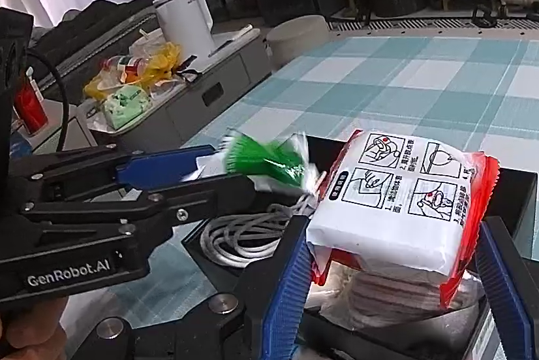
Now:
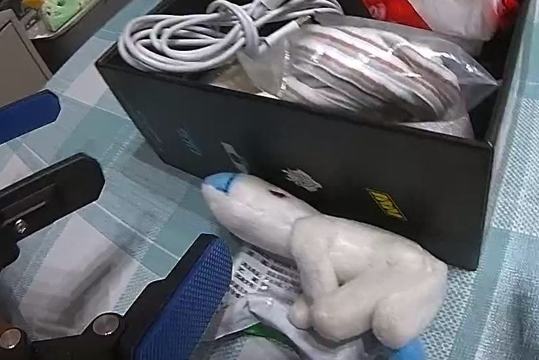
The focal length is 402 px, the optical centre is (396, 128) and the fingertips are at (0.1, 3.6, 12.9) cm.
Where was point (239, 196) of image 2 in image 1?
out of view
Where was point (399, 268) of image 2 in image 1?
out of view
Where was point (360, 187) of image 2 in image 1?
out of view
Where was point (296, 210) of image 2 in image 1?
out of view
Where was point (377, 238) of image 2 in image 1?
out of view
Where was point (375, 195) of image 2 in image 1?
out of view
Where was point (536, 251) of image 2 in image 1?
out of view
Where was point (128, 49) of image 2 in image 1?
[207, 245]
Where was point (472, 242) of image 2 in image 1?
out of view
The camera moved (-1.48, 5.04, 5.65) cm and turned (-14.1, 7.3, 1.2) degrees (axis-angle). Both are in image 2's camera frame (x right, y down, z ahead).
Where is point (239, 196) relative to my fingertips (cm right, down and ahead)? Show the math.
Match in image 1: out of view, so can't triangulate
Depth ≈ 12.8 cm
Right of the camera ≈ -5.3 cm
Down from the camera ≈ 2.3 cm
Offset = (right, down, depth) - fingertips = (-5.3, 2.3, 12.8) - (0.1, 3.6, 12.9) = (-5.4, -1.3, -0.1) cm
Between the fingers? no
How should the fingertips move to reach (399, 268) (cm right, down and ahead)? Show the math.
Match in image 1: out of view, so can't triangulate
Depth ≈ 10.8 cm
Right of the camera = (x - centre x) · depth / focal length = (399 - 396) · 10.8 / 402 = 0.1 cm
Down from the camera = (y - centre y) · depth / focal length = (268 - 128) · 10.8 / 402 = 3.8 cm
Offset = (right, down, depth) - fingertips = (0.1, 3.8, 10.8) - (0.1, 3.6, 12.9) = (0.0, 0.2, -2.1) cm
Between the fingers? yes
